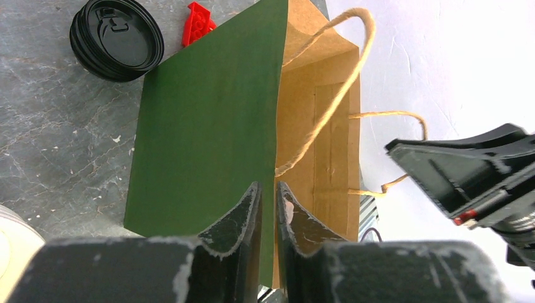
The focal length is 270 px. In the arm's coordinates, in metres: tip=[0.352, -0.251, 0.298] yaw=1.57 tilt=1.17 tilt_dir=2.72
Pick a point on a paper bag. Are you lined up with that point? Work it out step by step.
Paper bag: pixel (214, 126)
Spot straight below the gripper: (119, 186)
Error right in the picture ~ 0.022 m
Error up in the picture ~ 0.051 m
Picture right, in the arm's axes = (cos(yaw), sin(yaw)) = (cos(1.57), sin(1.57)) = (0.001, 1.000)
Picture up, in the arm's axes = (-sin(yaw), cos(yaw)) = (-1.000, 0.001)
Move = error right * picture right + error up * picture up = 0.022 * (0.001, 1.000) + 0.051 * (-1.000, 0.001) = (-0.051, 0.022) m
Goal = tip + move = (0.352, -0.251) + (-0.051, 0.022) = (0.301, -0.229) m
Length of the move = sqrt((-0.051)**2 + 0.022**2) = 0.056 m
Lined up (within 0.02 m)? 0.056 >= 0.02, so no
